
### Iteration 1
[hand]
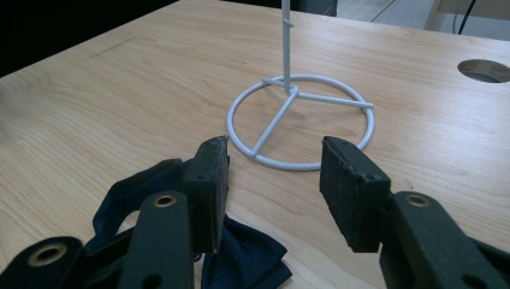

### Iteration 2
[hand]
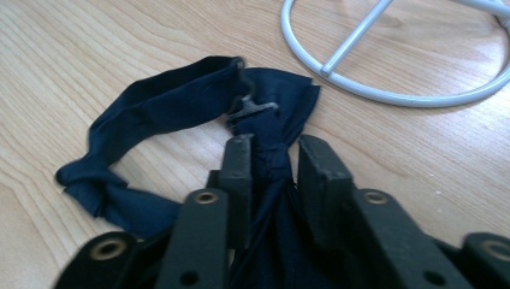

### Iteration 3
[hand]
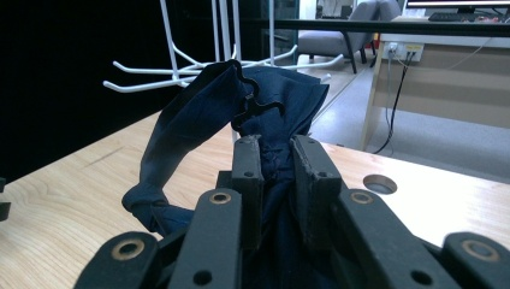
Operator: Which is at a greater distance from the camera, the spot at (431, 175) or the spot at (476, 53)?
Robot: Farther: the spot at (476, 53)
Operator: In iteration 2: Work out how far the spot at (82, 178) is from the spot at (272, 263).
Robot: Around 0.073 m, point to point.
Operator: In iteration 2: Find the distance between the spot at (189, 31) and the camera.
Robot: Close to 0.166 m.
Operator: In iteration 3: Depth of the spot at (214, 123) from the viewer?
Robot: Depth: 0.124 m.
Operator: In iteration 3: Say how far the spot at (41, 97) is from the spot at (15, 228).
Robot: 0.773 m or so.
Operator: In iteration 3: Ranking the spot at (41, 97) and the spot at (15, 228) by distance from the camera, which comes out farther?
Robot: The spot at (41, 97), it's more distant.
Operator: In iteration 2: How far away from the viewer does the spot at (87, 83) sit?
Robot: 0.147 m from the camera.
